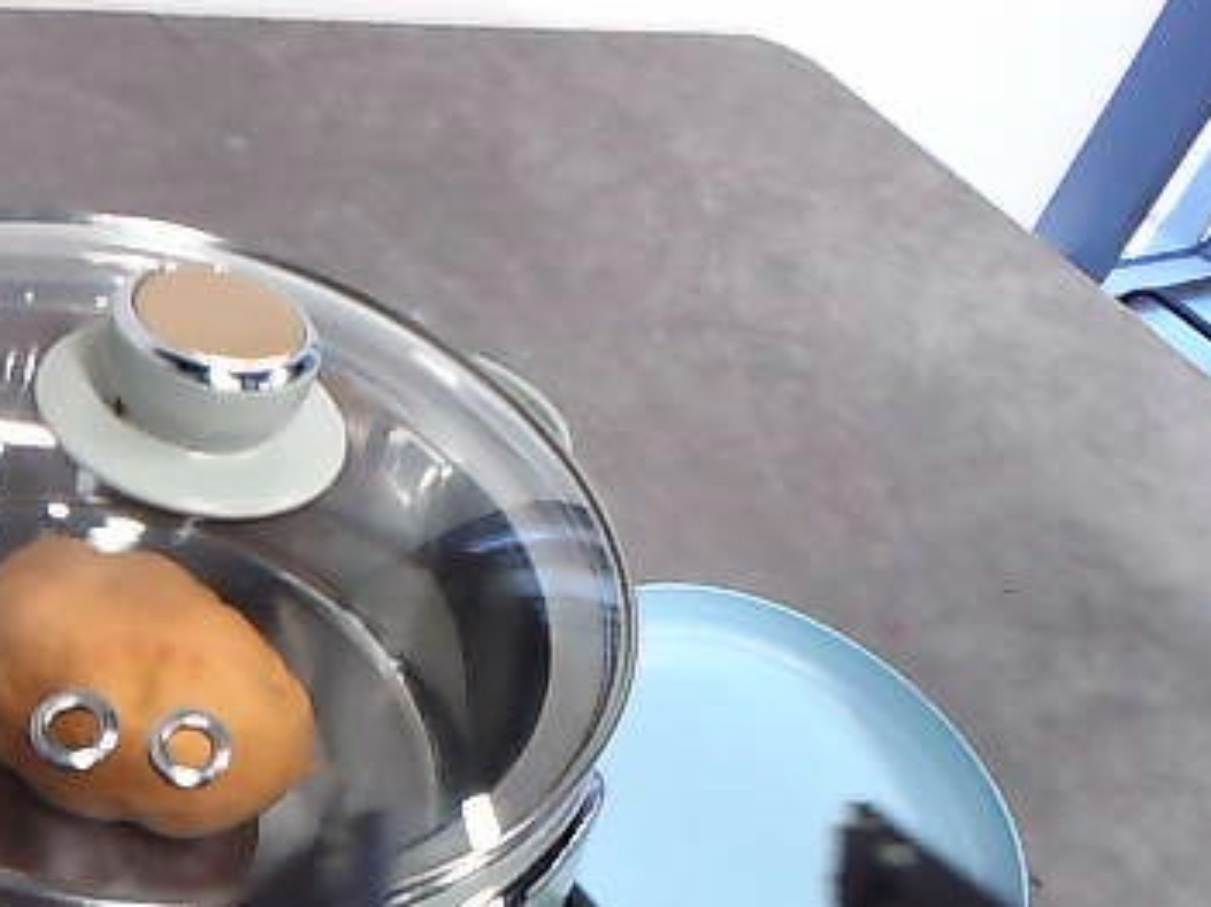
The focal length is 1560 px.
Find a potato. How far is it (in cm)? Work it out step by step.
Location: (136, 691)
Endpoints: (52, 802), (212, 594)
Apparent size = sqrt((212 - 52)^2 + (802 - 594)^2) = 262 px
True size ≈ 6.4 cm
Depth = focal length * true size / apparent size = 1560 * 6.4 / 262 = 38.1 cm
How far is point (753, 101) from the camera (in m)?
1.105
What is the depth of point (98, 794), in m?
0.391
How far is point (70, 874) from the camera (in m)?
0.402
